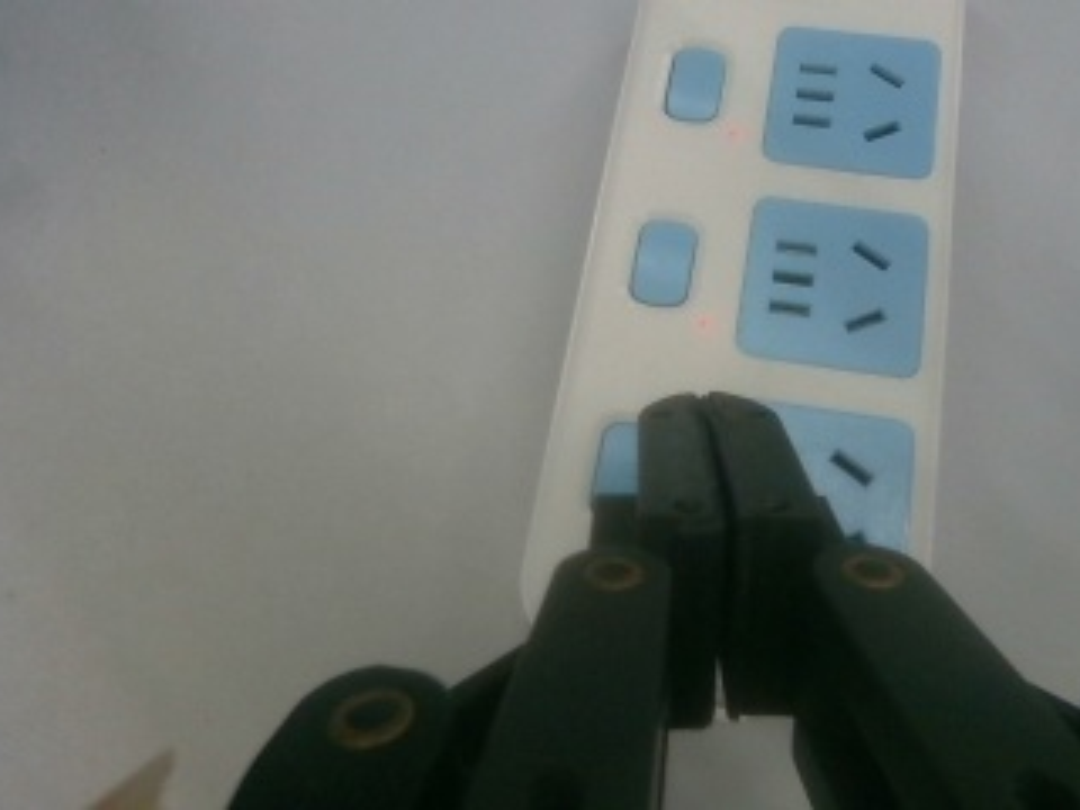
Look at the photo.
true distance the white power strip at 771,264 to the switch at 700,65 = 5 centimetres
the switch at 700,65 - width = 1 centimetre
